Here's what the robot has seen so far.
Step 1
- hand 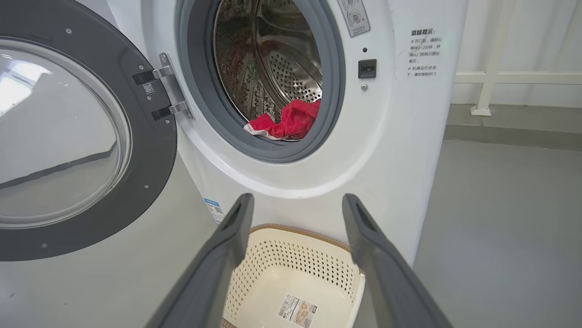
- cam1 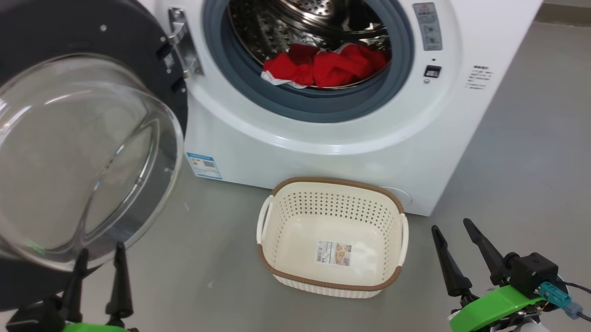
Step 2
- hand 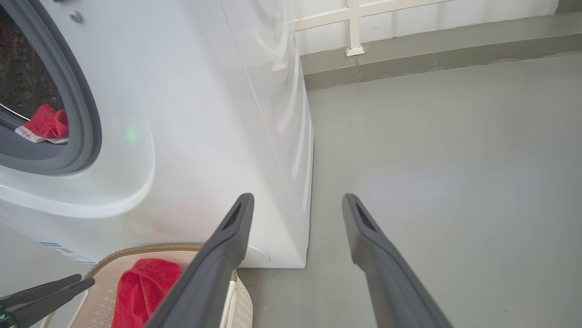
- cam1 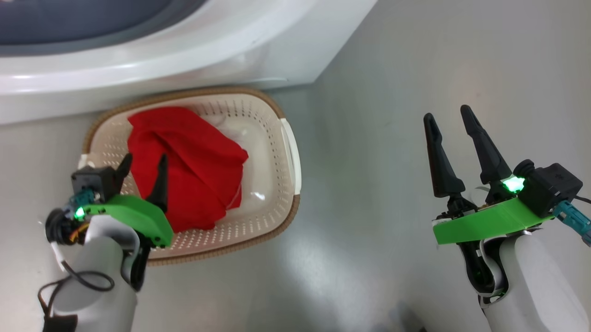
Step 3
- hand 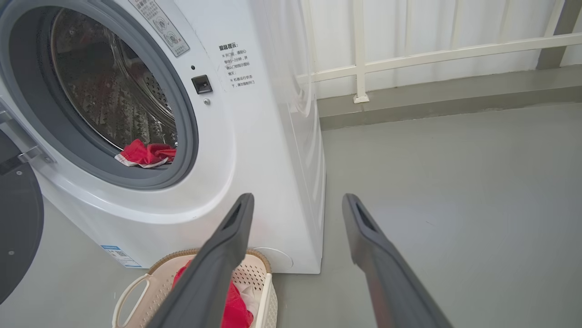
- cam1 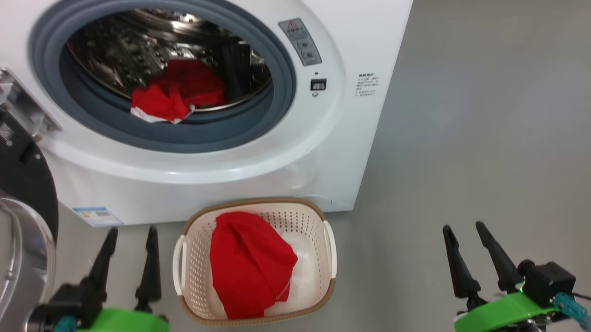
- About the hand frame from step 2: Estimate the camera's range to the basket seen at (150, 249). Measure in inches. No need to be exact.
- About 15 in.
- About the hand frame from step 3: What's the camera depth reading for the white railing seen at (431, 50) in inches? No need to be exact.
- About 37 in from the camera.
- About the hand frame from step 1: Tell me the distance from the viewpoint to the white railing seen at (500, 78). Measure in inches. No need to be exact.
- The depth is 32 in.
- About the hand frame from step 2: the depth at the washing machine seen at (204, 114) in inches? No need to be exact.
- 7 in from the camera.
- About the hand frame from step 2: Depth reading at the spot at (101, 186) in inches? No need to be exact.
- 12 in from the camera.
